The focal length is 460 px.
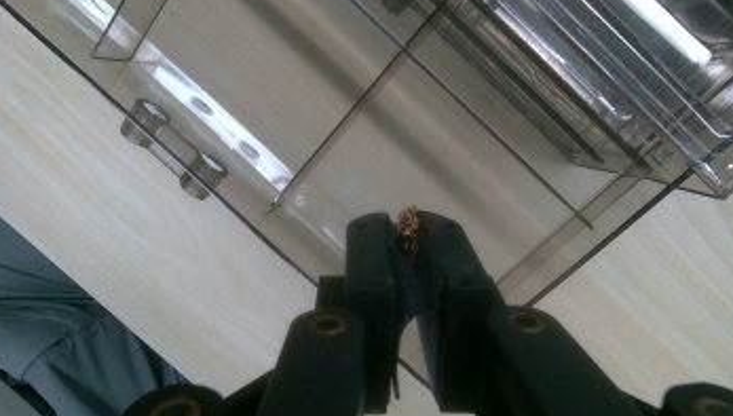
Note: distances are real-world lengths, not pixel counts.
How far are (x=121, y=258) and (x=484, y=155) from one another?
19.6 cm

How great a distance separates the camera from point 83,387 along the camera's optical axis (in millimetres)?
301

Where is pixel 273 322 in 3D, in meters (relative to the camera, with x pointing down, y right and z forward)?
(0.061, -0.049, 0.242)

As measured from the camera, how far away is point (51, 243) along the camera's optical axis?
0.246m

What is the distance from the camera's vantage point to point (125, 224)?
9.43 inches

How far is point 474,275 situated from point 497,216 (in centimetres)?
14.6

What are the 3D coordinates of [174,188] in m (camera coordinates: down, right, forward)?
(-0.010, -0.098, 0.233)

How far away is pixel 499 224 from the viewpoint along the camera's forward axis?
8.68 inches

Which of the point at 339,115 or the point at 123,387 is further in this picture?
the point at 123,387

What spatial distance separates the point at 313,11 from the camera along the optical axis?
0.687 ft

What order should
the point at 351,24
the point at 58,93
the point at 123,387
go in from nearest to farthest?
the point at 351,24 → the point at 58,93 → the point at 123,387

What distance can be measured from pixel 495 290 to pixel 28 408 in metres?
0.352

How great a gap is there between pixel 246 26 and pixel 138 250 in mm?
129

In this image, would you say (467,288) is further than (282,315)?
No

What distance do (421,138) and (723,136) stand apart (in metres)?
0.122

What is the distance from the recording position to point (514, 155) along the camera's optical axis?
213 mm

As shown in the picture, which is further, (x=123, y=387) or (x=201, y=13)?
(x=123, y=387)

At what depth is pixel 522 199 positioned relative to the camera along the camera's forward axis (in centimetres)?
21.7

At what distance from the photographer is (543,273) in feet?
0.443

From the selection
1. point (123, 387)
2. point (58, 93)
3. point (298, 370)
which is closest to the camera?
point (298, 370)

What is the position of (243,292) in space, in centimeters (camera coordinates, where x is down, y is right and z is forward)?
(4.5, -6.5, 24.0)

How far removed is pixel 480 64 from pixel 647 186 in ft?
0.342

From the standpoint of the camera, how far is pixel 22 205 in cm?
24.3
